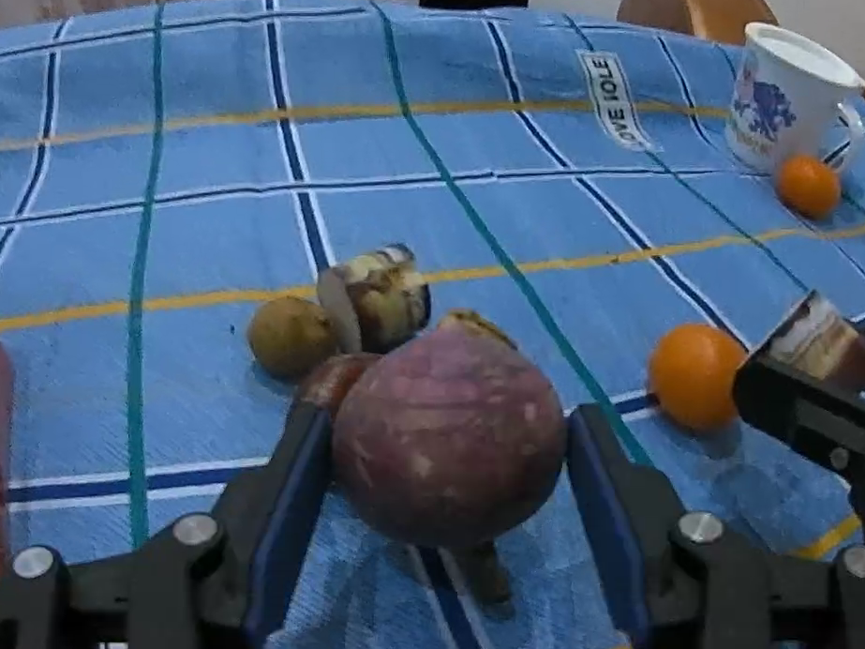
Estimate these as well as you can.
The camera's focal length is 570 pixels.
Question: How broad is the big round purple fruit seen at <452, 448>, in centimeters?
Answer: The big round purple fruit seen at <452, 448>: about 4.6 cm.

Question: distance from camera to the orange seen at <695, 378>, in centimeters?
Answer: 17.7 cm or so.

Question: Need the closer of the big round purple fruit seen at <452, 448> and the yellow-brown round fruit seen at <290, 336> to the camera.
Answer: The big round purple fruit sits closer.

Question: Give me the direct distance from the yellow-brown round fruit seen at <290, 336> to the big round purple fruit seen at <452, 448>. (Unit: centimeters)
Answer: Best guess: 9.4 cm.

